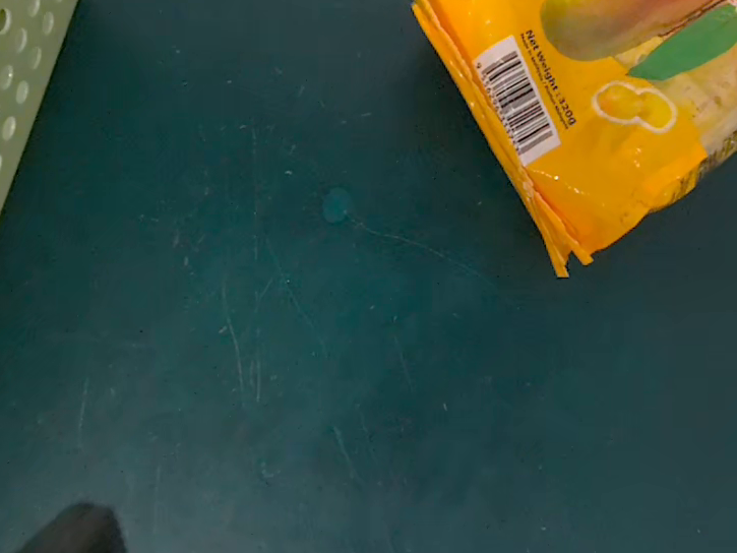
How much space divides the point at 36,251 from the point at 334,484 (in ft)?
0.509

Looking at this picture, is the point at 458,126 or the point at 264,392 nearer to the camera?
the point at 264,392

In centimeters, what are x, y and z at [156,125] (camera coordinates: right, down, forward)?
(-9.5, -6.6, 31.5)

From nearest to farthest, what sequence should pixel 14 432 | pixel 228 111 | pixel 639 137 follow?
pixel 639 137
pixel 14 432
pixel 228 111

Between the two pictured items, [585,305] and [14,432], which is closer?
[14,432]

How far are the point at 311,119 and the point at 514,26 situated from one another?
104mm

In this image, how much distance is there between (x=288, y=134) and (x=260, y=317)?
0.259ft

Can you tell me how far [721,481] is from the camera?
314 millimetres

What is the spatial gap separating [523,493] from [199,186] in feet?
0.619

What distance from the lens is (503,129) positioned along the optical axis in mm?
277

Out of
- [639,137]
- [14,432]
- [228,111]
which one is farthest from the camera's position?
[228,111]

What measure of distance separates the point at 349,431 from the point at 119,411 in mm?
93

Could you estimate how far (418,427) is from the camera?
1.005ft

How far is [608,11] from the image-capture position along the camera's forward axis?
291mm

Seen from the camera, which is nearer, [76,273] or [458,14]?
[458,14]

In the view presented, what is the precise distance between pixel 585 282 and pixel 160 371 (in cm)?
19.2

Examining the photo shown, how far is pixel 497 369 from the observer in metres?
0.312

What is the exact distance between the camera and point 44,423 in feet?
0.975

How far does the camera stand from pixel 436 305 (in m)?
0.314

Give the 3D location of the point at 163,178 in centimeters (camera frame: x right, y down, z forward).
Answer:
(-9.0, -4.3, 31.3)

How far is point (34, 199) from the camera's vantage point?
0.308 meters

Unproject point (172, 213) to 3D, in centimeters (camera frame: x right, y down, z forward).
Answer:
(-8.4, -2.8, 31.0)

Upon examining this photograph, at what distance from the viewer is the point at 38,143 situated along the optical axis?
12.25 inches
